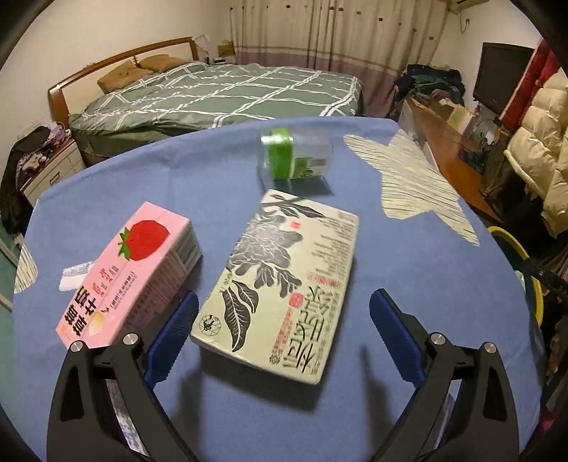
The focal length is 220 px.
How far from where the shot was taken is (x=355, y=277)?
161mm

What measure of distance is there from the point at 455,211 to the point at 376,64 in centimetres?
282.2

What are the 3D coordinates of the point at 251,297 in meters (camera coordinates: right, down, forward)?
(-0.016, 0.033, 0.110)

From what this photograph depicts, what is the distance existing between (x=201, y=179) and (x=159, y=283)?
0.135 metres

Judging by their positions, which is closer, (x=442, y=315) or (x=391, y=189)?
(x=442, y=315)

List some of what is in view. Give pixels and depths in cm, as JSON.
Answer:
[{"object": "pale box", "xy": [284, 280], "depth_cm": 11.8}]

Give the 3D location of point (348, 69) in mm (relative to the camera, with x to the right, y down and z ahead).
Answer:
(836, -2083, 2101)

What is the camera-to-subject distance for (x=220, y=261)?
0.163 meters

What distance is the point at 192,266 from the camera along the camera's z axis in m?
0.154

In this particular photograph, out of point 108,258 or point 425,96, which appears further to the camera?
point 425,96

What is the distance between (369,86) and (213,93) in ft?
7.058

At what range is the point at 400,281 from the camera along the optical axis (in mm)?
159

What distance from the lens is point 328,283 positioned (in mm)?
119

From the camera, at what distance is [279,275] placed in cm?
12.0

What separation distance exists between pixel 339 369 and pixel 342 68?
305.2 centimetres

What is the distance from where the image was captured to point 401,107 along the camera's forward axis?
1705 mm

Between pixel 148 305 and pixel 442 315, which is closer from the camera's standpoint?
pixel 148 305

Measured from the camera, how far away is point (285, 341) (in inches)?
3.80
